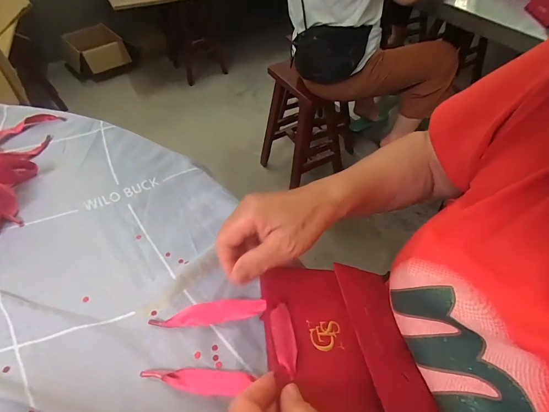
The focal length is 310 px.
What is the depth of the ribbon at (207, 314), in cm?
29.2
